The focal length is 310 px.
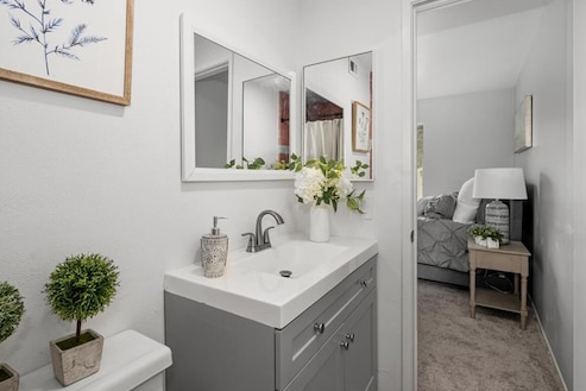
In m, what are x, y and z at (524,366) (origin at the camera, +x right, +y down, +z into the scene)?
(1.50, 1.11, 2.17)

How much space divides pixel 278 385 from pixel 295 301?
0.23 metres

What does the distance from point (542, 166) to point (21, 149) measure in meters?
3.38

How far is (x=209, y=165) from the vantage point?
4.29ft

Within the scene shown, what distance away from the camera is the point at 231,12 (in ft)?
4.70

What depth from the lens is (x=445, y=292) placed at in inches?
133

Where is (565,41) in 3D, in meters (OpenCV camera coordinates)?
(1.66, -0.95, 1.98)

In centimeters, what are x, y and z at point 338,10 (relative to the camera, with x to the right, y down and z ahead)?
(26, -109, 181)

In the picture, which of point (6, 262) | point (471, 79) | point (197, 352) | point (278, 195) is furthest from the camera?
point (471, 79)

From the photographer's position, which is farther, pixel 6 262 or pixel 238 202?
pixel 238 202

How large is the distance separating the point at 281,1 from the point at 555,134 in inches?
80.8

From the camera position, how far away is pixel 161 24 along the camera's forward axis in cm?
111

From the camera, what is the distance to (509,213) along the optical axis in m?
3.27

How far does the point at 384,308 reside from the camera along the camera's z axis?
1.76 m

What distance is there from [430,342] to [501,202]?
1705 millimetres

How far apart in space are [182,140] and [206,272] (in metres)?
0.51

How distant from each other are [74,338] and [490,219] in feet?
11.5

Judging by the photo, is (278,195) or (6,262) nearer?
(6,262)

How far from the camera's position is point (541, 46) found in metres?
2.57

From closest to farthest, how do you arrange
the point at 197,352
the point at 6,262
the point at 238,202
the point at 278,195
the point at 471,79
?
the point at 6,262 < the point at 197,352 < the point at 238,202 < the point at 278,195 < the point at 471,79

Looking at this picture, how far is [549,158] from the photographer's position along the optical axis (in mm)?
2445

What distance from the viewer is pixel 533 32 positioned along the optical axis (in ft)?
8.77

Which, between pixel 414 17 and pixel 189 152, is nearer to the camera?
pixel 189 152
